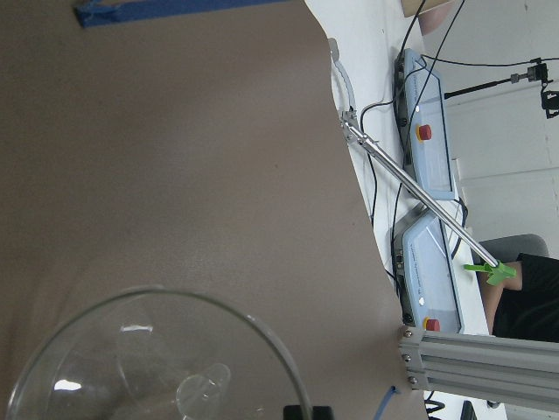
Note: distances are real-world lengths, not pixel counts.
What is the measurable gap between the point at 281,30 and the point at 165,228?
204 mm

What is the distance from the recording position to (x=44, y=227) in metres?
0.18

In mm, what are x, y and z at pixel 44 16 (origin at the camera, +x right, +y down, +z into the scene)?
(-111, -92, 191)

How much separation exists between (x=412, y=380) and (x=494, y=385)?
0.09 meters

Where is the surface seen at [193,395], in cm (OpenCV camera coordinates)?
(-4.9, 10.7, 23.2)

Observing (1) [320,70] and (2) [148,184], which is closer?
(2) [148,184]

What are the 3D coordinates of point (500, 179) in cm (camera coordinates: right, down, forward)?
(124.3, -17.0, 228.0)

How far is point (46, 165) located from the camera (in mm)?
186

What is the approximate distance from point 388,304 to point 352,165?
16.2 cm

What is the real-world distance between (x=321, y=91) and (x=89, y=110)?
0.747ft

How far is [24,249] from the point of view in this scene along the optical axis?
0.576ft

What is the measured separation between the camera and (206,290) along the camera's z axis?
0.830 feet

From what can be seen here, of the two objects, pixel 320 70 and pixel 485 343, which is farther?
pixel 485 343

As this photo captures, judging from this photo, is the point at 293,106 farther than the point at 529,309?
No

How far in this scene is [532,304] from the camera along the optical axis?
1.48 m

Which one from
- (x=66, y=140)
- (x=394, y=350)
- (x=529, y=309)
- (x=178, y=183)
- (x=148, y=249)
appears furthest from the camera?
(x=529, y=309)

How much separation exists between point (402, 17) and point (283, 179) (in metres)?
0.73

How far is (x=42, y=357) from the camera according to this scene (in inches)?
7.02

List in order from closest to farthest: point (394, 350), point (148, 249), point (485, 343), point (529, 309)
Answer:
point (148, 249), point (485, 343), point (394, 350), point (529, 309)

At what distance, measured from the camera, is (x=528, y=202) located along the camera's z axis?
222.5 cm

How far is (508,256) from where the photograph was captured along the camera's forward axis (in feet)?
5.19

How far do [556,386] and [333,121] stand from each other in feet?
1.05

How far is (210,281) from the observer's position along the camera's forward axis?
0.840 ft
